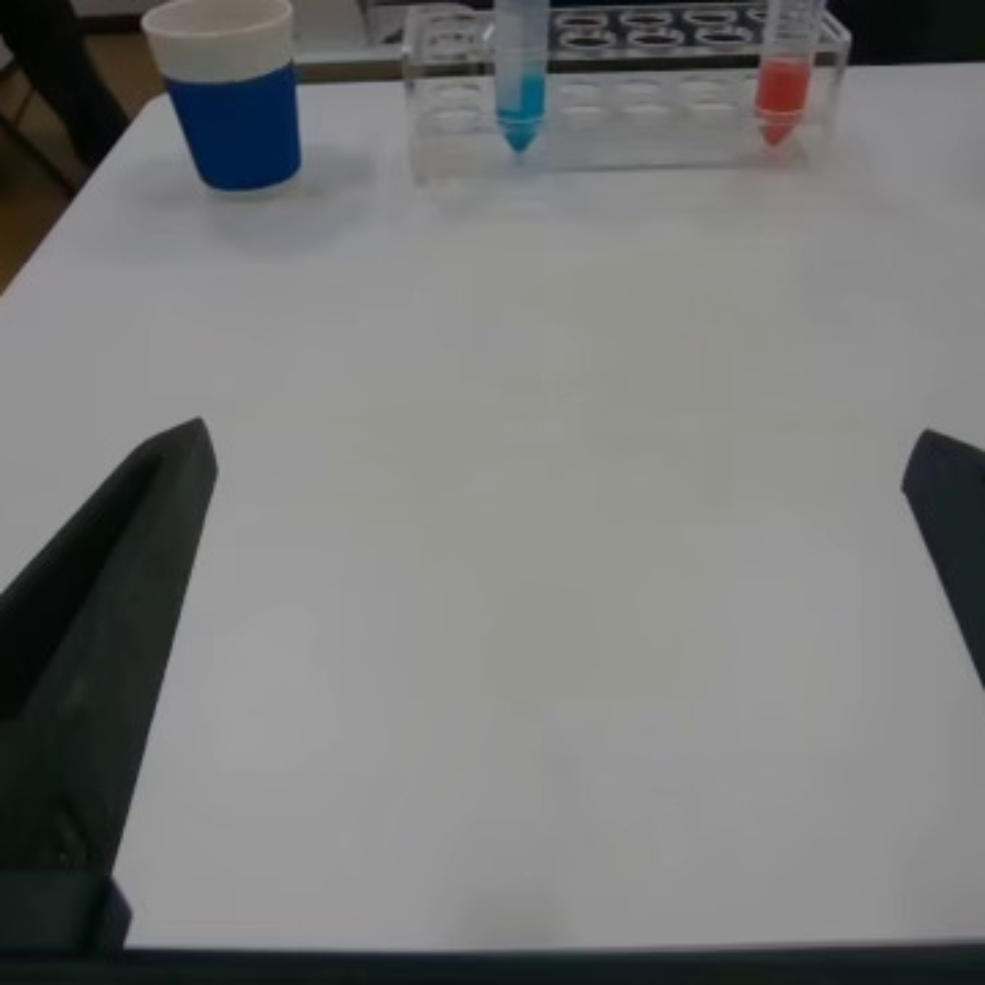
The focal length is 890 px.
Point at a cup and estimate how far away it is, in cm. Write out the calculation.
Pixel: (220, 39)
Opposite edges: (172, 99), (292, 92)
Apparent size = √((292 - 172)² + (99 - 92)²) = 120 px
Physical size ≈ 6.2 cm
Distance from the camera = focal length · physical size / apparent size = 890 · 6.2 / 120 = 46.0 cm
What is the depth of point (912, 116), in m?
0.558
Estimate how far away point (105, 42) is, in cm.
313.8
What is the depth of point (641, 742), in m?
0.248
